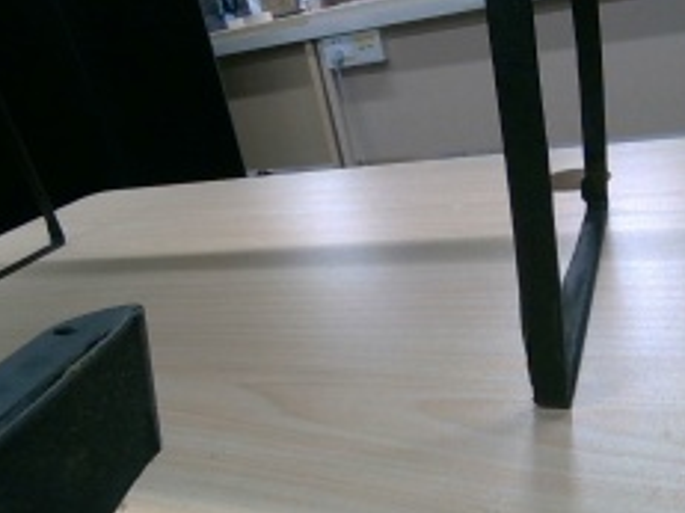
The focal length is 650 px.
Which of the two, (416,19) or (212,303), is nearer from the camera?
(212,303)

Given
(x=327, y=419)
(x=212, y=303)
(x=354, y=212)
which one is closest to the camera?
(x=327, y=419)

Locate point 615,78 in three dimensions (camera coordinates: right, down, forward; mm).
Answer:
(646, -421, 1485)

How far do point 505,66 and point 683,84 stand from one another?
1.488 m

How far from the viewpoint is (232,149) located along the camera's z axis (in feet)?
5.264

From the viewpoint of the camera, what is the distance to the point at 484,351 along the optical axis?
0.266m

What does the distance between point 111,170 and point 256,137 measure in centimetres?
49.3

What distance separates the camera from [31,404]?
6.9 centimetres

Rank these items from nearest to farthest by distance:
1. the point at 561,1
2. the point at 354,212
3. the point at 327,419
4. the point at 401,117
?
the point at 327,419 < the point at 354,212 < the point at 561,1 < the point at 401,117

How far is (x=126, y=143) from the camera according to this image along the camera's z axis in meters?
1.627

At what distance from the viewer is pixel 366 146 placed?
1874mm

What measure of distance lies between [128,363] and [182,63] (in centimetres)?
154.9

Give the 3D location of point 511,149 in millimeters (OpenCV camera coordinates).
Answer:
(49, -31, 183)

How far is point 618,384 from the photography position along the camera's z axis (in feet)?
0.733

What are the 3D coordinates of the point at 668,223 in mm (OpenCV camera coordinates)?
(177, -18, 335)

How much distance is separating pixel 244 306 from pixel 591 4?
25.0 centimetres

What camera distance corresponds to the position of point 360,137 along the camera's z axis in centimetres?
187.1

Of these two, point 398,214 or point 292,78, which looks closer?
point 398,214

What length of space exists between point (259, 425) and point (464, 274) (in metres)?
0.140

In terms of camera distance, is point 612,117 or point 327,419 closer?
point 327,419

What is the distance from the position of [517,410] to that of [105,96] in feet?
5.181

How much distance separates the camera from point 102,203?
711 millimetres

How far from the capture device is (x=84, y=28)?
5.140ft
